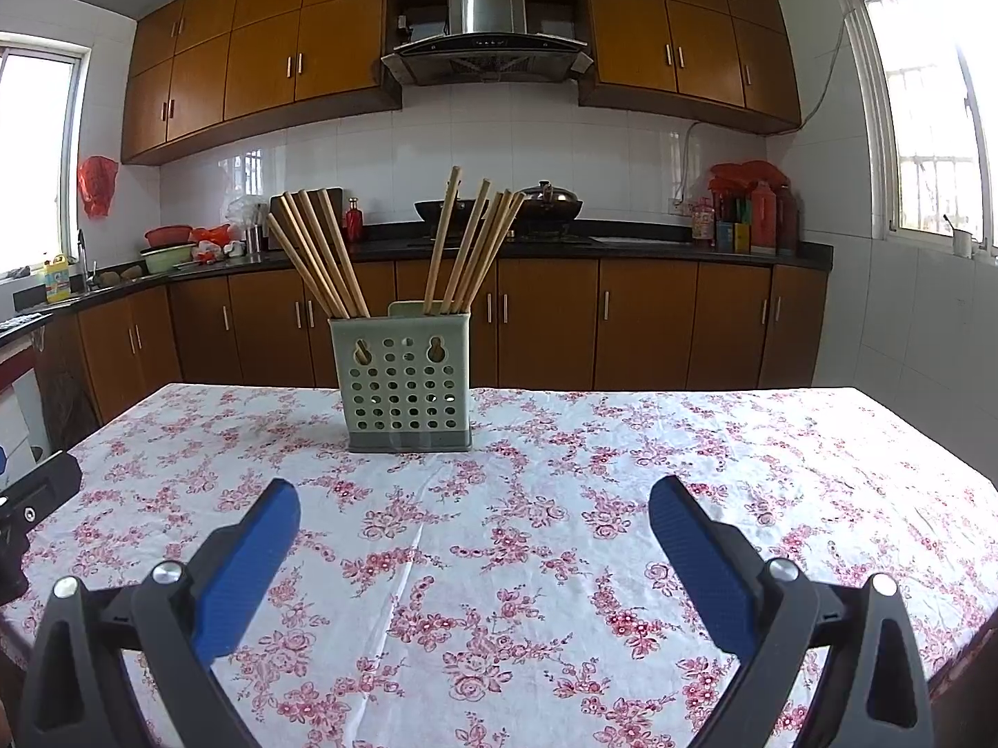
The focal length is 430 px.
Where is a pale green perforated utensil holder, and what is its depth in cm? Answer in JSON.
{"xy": [402, 368], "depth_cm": 38.6}
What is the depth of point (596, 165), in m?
1.83
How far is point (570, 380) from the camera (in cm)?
160.4
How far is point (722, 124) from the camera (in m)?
1.66
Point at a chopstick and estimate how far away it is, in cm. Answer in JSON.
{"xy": [475, 219], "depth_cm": 31.4}
